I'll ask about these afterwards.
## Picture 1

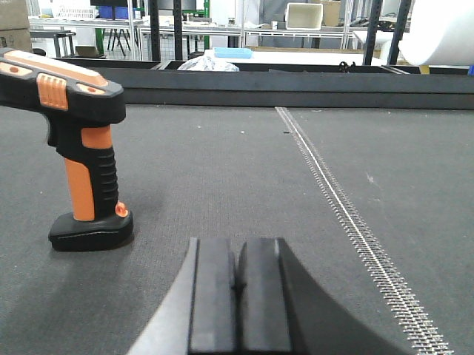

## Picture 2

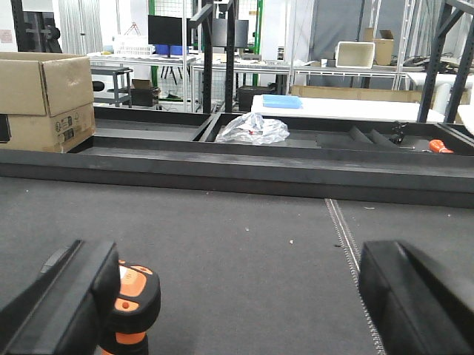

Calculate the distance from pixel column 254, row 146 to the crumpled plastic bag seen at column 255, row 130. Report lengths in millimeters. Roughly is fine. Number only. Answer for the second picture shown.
472
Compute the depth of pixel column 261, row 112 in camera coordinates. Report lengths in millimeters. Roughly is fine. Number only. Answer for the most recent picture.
2004
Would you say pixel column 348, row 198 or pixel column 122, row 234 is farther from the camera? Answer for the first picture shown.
pixel column 348, row 198
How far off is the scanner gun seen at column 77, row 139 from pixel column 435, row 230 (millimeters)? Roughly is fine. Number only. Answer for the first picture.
389
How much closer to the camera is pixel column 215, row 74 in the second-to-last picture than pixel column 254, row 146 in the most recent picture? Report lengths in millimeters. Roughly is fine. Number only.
251
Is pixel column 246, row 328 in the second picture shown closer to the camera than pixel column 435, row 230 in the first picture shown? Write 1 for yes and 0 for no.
0
